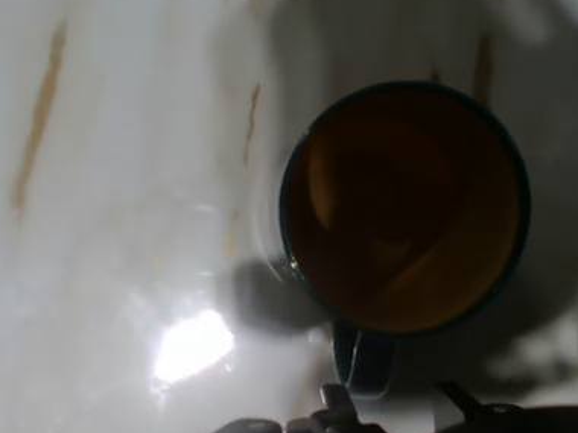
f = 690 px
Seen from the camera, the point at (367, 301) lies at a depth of 305 mm.
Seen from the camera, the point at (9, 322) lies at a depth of 312 mm.
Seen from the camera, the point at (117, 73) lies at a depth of 318 mm.
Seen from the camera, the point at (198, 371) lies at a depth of 317 mm.
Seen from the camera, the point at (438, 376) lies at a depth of 325 mm.
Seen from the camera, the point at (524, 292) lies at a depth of 328 mm.
